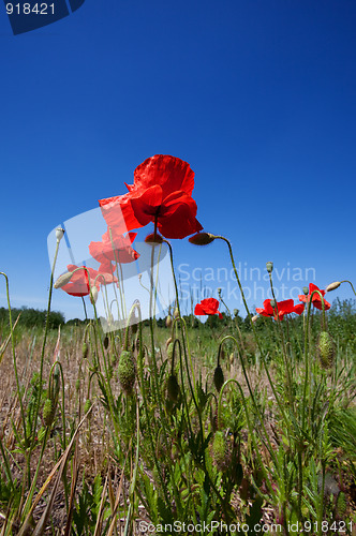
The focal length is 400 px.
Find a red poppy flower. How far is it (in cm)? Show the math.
Location: (157, 198)
Edges: (104, 216), (193, 187)
Size in pixels = sqrt((193 - 104)^2 + (216 - 187)^2) = 94 px
Real size: about 6.3 cm
Depth = focal length * real size / size in pixels = 400 * 6.3 / 94 = 26.8 cm
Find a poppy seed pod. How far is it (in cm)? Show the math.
Location: (127, 371)
Edges: (125, 351), (128, 393)
Size in pixels = sqrt((128 - 125)^2 + (393 - 351)^2) = 42 px
Real size: about 2.7 cm
Depth = focal length * real size / size in pixels = 400 * 2.7 / 42 = 25.7 cm
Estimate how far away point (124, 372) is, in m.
0.246
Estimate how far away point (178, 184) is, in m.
0.270
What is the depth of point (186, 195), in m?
0.262
